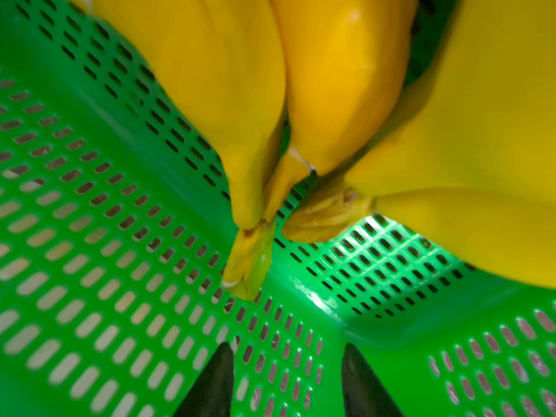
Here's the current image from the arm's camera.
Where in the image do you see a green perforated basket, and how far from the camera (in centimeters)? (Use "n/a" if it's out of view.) column 82, row 252, 10.5 cm
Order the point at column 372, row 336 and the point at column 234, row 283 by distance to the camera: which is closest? The point at column 234, row 283.
